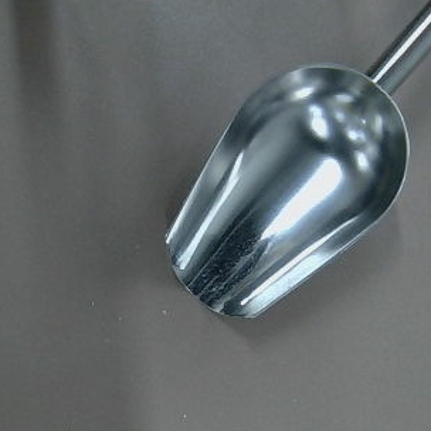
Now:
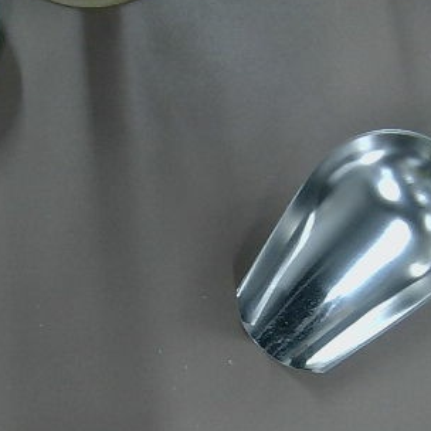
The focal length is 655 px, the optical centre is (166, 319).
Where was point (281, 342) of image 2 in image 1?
[214, 290]
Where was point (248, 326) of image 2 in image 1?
[180, 272]
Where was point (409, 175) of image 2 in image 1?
[339, 111]
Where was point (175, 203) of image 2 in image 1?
[105, 149]
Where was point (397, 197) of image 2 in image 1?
[328, 135]
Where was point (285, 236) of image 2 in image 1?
[214, 177]
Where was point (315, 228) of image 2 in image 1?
[245, 169]
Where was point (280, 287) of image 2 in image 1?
[210, 231]
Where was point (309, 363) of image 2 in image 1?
[243, 307]
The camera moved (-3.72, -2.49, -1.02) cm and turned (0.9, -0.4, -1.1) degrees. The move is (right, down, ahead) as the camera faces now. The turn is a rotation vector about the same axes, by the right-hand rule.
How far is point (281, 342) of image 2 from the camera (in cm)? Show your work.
Match in image 1: (214, 290)
Lens distortion: small
Without the rotation = (214, 290) rotated by (-0.9, 0.4, 1.1) degrees = (219, 301)
Disparity in x = 219 - 281 = -62 px
Pixels from centre = 219 - 166 = 53 px
Depth = (focal length * move right - pixels from centre * move ahead) / disparity = (655 * (-3.72) - 53 * (-1.02)) / (-62) = (-2436.6 - (-54.06)) / (-62) = -2382.54 / (-62) = 38.4 cm
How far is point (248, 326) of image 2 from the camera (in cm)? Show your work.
Match in image 1: (180, 272)
Lens distortion: small
Without the rotation = (180, 272) rotated by (-0.9, 0.4, 1.1) degrees = (185, 283)
Disparity in x = 185 - 248 = -63 px
Pixels from centre = 185 - 166 = 19 px
Depth = (focal length * move right - pixels from centre * move ahead) / disparity = (655 * (-3.72) - 19 * (-1.02)) / (-63) = (-2436.6 - (-19.38)) / (-63) = -2417.22 / (-63) = 38.4 cm
